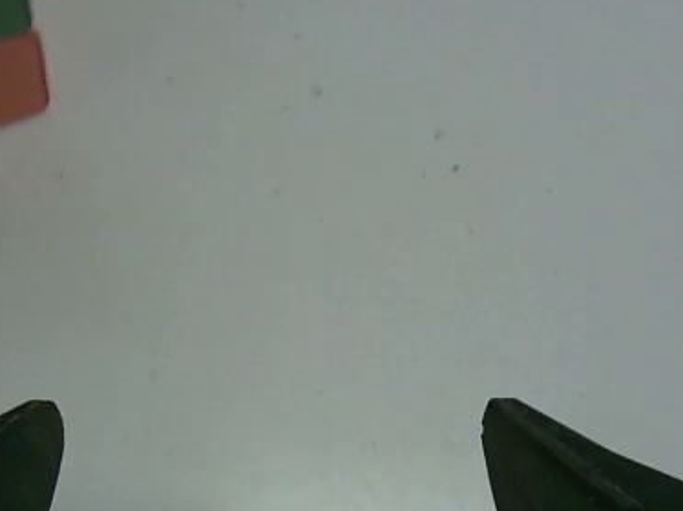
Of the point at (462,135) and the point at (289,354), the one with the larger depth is the point at (462,135).
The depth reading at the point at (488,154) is 52 centimeters.
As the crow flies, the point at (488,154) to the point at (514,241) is 7 centimeters.
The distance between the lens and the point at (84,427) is 37 centimeters.
